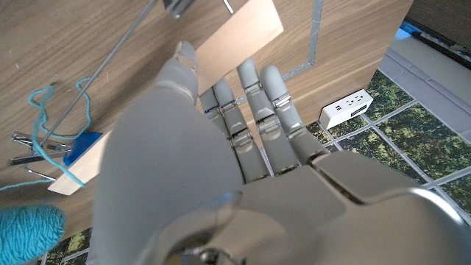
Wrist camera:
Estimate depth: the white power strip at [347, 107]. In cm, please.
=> 51.4
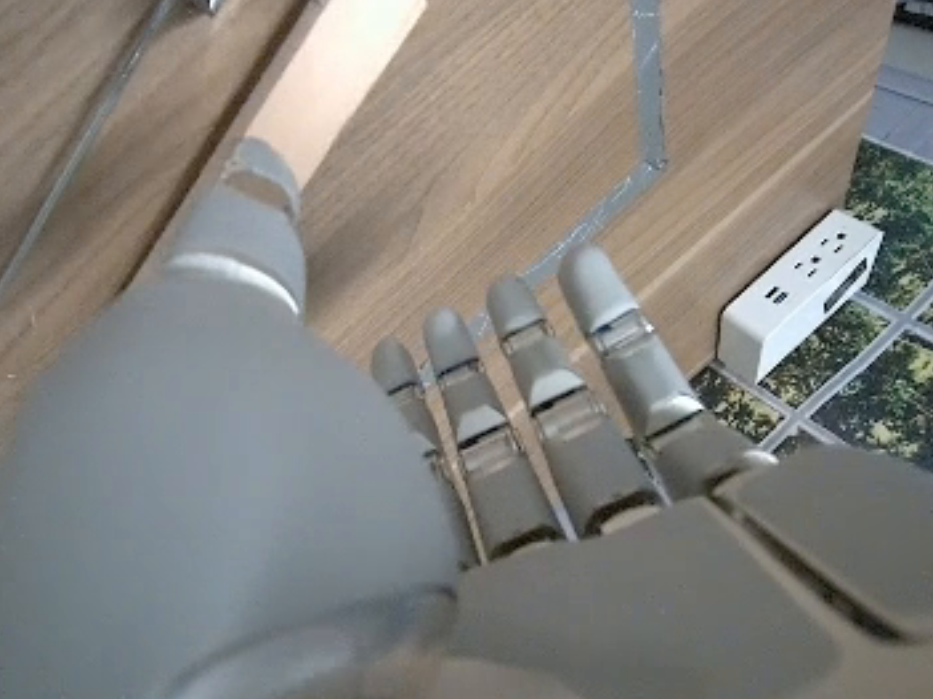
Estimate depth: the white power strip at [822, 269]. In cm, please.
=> 50.6
